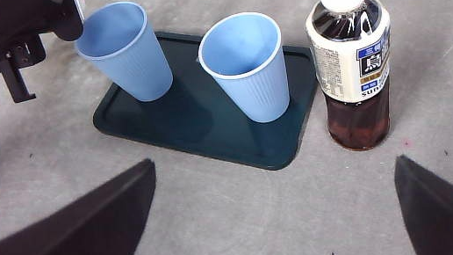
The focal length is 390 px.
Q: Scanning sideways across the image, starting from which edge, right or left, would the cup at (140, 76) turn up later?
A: right
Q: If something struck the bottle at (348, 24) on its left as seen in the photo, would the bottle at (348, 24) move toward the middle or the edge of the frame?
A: the edge
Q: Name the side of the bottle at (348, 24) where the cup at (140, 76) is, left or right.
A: left
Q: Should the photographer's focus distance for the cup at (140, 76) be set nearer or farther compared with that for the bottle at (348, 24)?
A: farther
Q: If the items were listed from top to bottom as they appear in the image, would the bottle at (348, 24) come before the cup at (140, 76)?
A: yes
